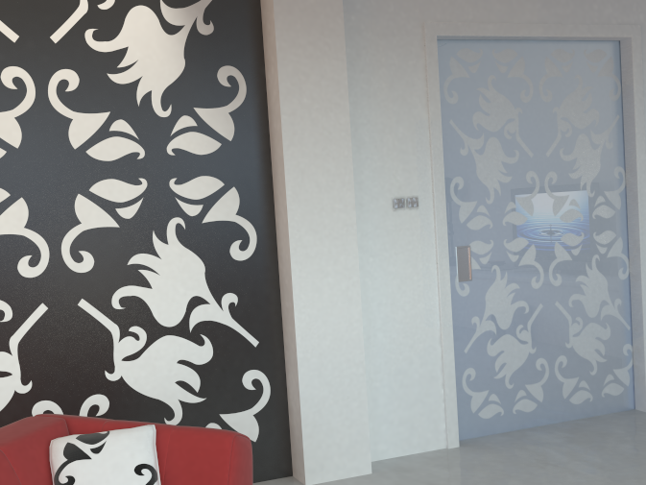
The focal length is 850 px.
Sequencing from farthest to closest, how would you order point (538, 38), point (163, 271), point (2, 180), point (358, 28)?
point (538, 38)
point (358, 28)
point (163, 271)
point (2, 180)

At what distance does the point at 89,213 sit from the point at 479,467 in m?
2.54

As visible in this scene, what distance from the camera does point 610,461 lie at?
187 inches

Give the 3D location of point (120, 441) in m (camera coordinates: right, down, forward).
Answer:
(-0.76, 0.75, 3.15)

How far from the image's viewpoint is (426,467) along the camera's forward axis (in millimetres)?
4823

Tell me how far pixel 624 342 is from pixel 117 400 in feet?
11.2

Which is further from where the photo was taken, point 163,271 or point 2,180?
point 163,271

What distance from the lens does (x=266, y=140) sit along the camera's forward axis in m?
4.71

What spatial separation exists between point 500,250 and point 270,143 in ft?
5.51

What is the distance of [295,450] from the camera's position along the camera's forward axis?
186 inches

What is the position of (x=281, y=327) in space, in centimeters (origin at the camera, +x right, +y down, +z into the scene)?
(-23, 47, 476)

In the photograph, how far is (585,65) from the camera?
563 cm

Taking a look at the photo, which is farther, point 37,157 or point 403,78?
point 403,78

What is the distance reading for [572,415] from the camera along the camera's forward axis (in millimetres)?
5641

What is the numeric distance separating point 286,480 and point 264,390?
0.52 metres

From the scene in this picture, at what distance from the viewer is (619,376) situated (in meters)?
5.78

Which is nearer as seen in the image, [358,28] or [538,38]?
[358,28]

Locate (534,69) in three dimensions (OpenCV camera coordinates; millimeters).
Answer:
(1336, -1094, 5485)

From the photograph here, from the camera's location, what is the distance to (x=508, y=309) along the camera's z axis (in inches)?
214

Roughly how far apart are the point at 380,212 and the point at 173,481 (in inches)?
90.5

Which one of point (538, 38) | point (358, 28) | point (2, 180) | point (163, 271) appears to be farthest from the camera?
point (538, 38)

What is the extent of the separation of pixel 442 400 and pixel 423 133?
5.27 ft

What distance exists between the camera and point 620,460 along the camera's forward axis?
4756 mm
